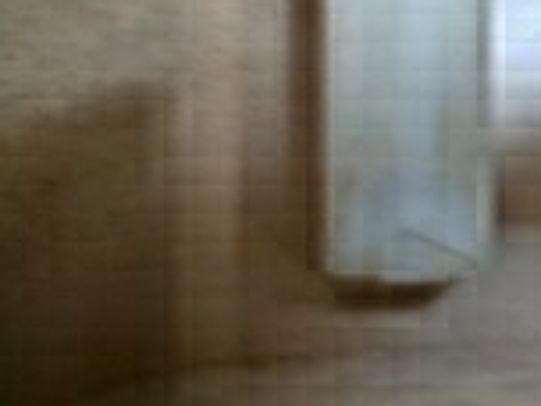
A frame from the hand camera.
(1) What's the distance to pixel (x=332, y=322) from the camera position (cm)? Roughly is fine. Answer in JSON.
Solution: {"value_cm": 23}
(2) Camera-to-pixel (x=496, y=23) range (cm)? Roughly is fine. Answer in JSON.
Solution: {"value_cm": 24}
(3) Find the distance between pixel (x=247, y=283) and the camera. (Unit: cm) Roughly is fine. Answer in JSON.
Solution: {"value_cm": 23}
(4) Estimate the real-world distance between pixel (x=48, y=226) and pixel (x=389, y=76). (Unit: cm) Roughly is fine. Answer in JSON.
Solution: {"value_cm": 8}
